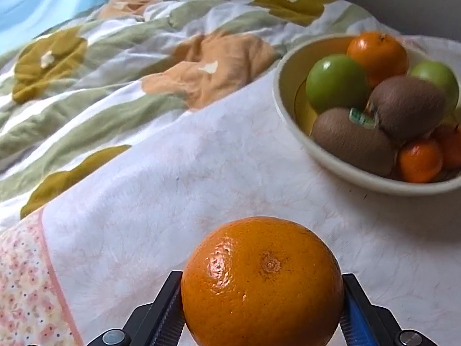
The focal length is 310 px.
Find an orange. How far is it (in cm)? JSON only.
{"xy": [260, 283], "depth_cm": 8.6}
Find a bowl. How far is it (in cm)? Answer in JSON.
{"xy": [293, 67], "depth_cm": 26.0}
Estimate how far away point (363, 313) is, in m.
0.09
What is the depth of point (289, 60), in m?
0.25
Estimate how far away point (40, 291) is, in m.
0.18
